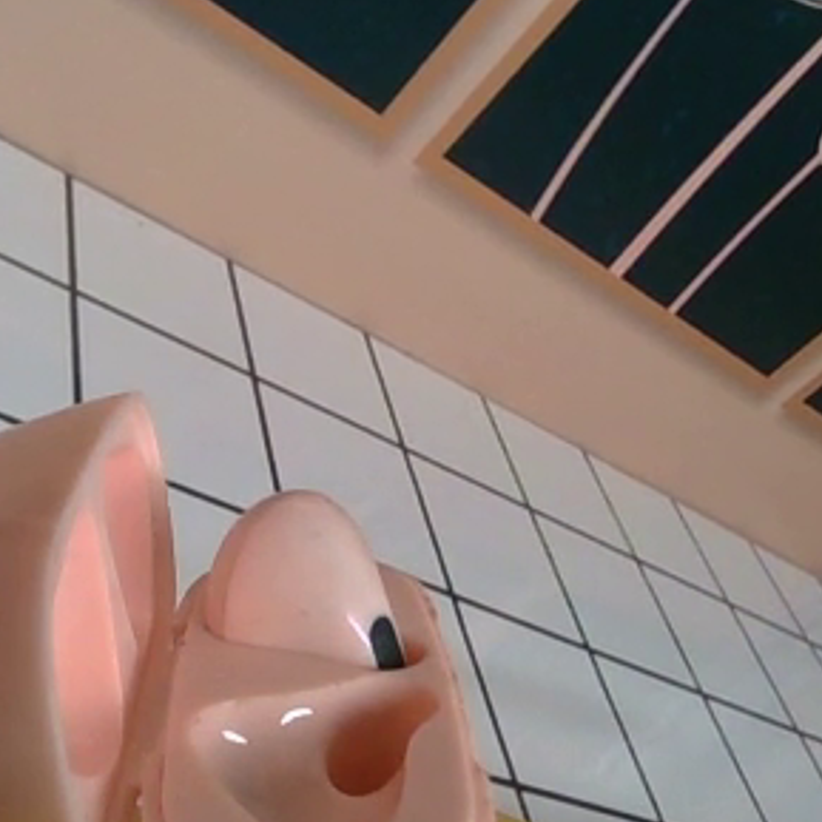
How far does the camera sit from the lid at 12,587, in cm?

6 cm.

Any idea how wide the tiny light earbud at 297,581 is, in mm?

Close to 12 mm.

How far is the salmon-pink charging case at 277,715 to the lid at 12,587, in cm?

Around 2 cm.

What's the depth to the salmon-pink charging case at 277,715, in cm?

Its depth is about 7 cm.

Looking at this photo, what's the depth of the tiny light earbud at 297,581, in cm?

Maybe 8 cm.

